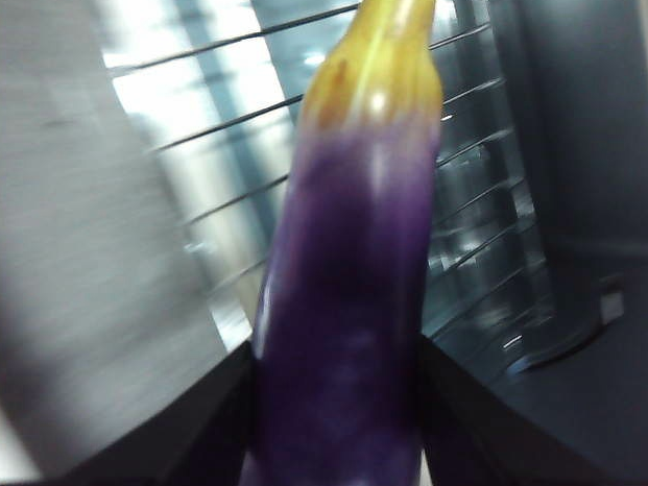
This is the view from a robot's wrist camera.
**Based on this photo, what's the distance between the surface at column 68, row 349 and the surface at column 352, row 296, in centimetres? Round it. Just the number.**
15

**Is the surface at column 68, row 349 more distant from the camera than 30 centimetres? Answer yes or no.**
No

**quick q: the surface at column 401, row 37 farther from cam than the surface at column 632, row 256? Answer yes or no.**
No

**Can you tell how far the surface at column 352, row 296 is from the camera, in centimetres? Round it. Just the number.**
9

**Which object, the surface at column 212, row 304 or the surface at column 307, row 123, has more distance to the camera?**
surface at column 212, row 304

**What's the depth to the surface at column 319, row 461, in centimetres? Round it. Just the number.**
9

